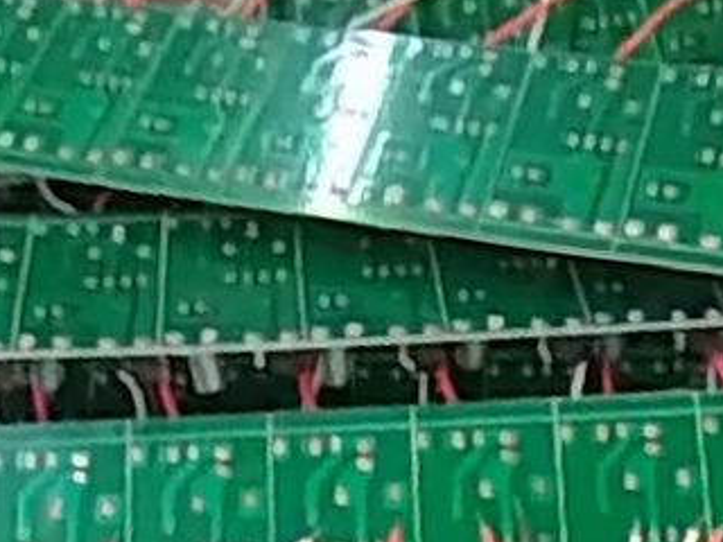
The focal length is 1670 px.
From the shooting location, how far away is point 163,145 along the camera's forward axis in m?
0.262

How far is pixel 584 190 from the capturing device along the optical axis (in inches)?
9.57

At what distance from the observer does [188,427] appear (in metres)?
0.238

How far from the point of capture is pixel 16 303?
240 millimetres

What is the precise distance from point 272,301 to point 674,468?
0.203 feet

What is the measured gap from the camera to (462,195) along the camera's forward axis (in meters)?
0.246

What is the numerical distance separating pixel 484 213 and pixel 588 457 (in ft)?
0.127

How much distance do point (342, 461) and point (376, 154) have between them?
0.048m

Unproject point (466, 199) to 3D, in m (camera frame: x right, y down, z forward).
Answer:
(0.015, -0.010, 0.245)

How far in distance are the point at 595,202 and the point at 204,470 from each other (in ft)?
0.223

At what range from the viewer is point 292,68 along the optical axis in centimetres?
26.8

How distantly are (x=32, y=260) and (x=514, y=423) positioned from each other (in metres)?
0.075

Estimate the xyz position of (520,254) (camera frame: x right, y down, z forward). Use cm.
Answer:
(2.3, -0.2, 24.3)

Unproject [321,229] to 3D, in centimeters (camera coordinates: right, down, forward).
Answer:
(-0.6, -0.6, 25.0)

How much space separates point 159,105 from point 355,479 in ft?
0.237

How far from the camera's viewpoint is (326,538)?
0.231 m

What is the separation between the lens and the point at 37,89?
0.273m

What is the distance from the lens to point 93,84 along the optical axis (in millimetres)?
272
